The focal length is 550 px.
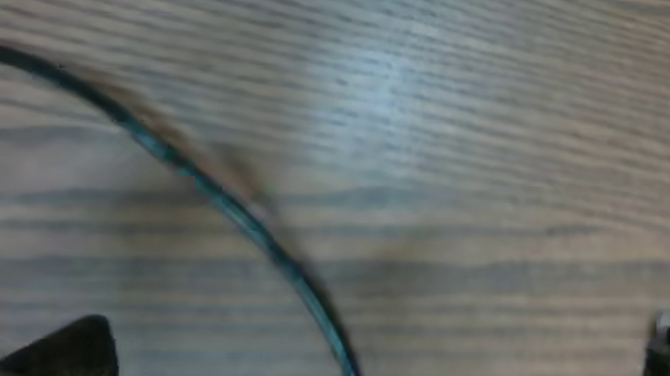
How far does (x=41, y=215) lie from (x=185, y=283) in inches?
1.87

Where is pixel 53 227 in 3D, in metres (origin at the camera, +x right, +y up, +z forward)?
(-0.085, -0.012, 0.177)

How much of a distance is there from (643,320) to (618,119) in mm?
77

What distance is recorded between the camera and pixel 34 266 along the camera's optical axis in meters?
0.18

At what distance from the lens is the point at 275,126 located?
180 millimetres

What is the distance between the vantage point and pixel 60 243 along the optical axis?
0.582ft

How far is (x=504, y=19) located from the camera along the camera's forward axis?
0.18 metres

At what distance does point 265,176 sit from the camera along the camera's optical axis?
0.18m

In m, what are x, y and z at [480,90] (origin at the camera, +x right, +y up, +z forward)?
(0.050, 0.034, 0.185)

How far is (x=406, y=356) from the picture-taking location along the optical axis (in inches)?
7.58

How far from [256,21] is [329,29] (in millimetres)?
23

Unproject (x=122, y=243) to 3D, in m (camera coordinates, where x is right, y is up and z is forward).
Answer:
(-0.065, -0.017, 0.179)

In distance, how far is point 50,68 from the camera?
0.563 feet

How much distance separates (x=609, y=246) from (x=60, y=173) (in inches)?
7.38

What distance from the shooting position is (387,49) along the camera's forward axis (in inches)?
7.10

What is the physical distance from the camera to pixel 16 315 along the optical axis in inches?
7.04

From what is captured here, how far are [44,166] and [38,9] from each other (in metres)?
0.05

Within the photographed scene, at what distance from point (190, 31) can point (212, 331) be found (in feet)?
0.32
